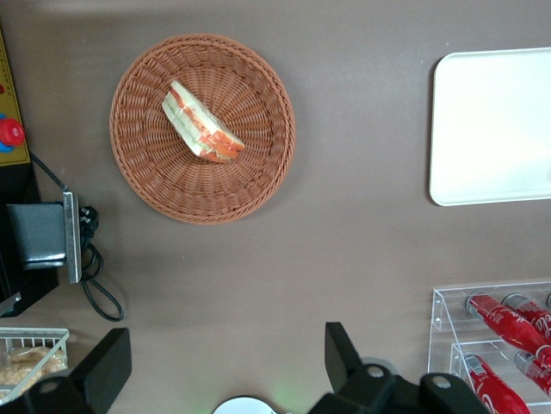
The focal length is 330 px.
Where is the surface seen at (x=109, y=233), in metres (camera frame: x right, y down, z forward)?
(-0.310, 0.040, 0.613)

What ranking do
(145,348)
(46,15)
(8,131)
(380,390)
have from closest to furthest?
(380,390) < (8,131) < (46,15) < (145,348)

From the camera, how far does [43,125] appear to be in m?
0.566

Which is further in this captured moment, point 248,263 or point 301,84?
point 248,263

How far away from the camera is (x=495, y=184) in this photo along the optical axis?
62.4 cm

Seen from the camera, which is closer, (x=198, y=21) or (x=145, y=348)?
(x=198, y=21)

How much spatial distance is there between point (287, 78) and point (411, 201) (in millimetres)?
320

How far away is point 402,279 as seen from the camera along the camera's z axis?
0.660 metres

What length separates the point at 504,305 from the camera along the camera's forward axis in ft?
2.053

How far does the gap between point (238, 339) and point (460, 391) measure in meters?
0.629

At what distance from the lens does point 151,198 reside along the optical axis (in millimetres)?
559

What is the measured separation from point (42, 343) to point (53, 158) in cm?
36.5

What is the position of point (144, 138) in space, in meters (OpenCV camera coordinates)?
(-0.227, -0.124, 0.565)

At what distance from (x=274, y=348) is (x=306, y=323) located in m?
0.087

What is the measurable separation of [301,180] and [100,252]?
397mm

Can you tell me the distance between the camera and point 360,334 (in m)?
0.682

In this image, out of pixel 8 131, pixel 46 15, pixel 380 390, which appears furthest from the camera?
pixel 46 15

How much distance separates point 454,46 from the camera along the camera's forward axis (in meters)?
0.568

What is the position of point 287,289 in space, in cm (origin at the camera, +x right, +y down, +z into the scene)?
(1.8, 15.2, 65.3)

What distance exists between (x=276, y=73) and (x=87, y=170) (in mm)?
372

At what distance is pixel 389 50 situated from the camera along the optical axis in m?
0.565

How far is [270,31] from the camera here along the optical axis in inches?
21.66

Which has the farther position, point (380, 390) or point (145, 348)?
point (145, 348)
